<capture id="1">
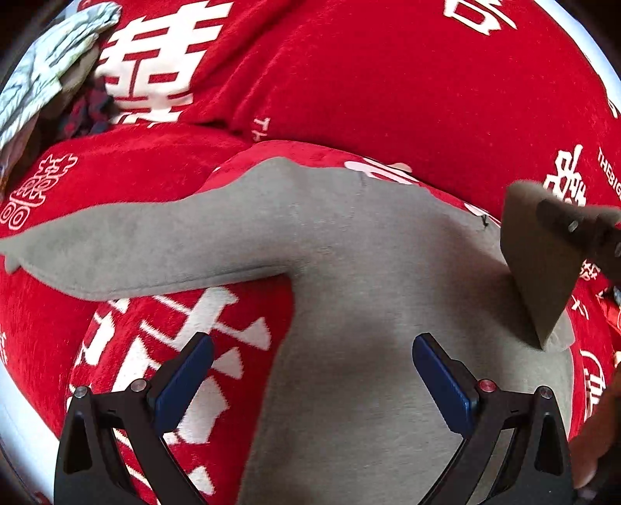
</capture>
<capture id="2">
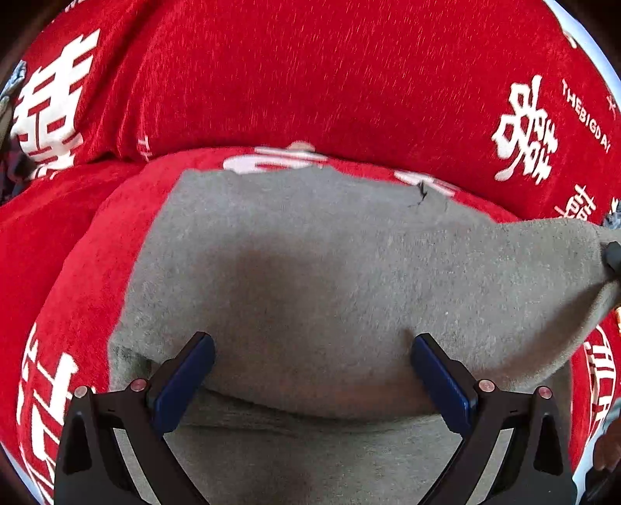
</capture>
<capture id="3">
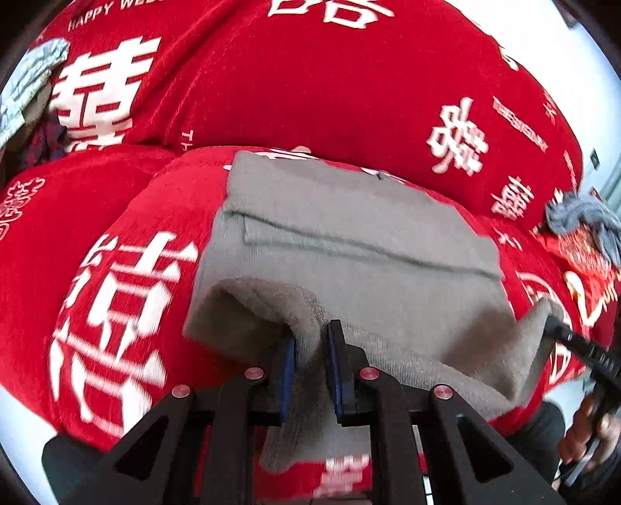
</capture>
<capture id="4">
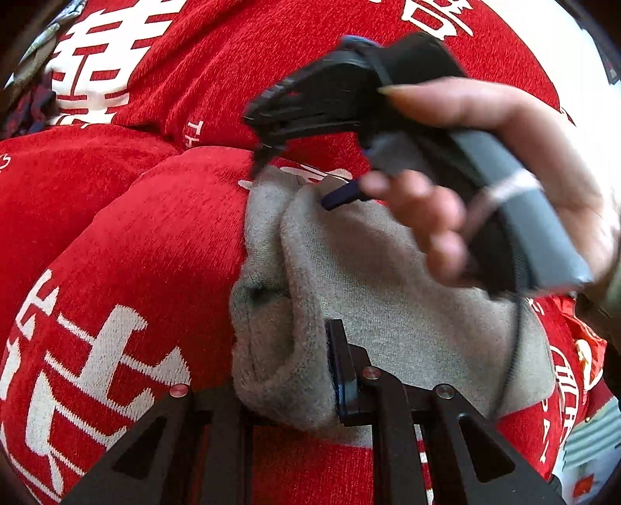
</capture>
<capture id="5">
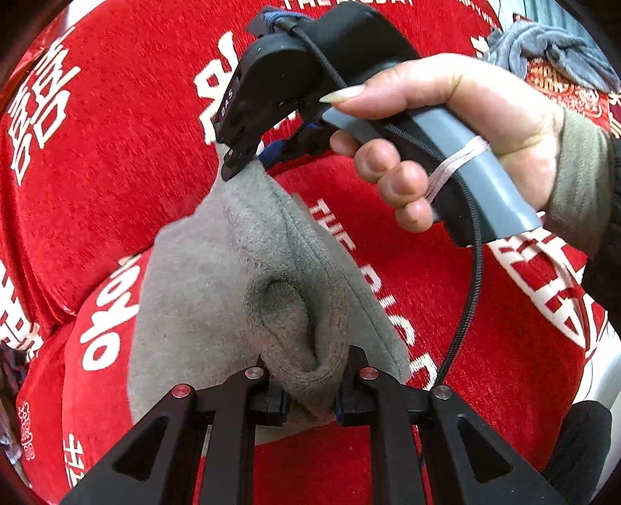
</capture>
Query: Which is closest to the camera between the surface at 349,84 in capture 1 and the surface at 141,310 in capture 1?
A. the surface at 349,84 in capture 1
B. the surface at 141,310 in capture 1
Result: B
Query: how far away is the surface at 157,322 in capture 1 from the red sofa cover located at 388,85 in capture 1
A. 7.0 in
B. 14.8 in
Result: B
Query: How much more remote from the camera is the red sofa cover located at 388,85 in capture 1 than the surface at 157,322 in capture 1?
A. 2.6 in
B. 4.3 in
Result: B
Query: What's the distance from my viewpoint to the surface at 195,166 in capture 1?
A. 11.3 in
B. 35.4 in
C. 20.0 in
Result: A
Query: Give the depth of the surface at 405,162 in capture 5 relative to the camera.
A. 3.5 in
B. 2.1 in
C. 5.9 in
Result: A
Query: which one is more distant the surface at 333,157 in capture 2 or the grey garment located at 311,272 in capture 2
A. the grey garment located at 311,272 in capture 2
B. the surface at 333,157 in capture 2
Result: B
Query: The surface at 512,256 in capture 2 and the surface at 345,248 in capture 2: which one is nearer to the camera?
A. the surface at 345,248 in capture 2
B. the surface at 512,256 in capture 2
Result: A
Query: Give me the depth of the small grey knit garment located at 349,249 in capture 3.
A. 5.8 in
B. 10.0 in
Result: B
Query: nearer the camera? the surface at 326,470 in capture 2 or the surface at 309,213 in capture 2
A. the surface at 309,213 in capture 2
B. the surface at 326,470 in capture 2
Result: B
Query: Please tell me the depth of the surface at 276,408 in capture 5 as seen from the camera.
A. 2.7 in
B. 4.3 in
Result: A
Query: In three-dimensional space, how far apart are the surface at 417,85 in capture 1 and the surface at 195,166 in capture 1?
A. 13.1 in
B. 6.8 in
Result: A
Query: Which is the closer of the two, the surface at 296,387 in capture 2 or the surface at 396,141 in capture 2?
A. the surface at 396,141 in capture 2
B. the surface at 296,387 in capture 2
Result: B
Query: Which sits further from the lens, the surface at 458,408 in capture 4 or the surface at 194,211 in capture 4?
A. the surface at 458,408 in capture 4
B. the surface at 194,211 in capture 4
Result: B
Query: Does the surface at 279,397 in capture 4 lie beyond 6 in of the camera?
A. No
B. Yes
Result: A
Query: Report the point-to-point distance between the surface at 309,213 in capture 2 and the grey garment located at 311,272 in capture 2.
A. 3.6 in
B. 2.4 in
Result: B
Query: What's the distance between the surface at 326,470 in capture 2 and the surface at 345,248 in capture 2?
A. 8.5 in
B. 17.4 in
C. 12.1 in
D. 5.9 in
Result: D
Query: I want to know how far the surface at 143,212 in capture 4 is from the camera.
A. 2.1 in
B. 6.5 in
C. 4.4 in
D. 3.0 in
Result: B
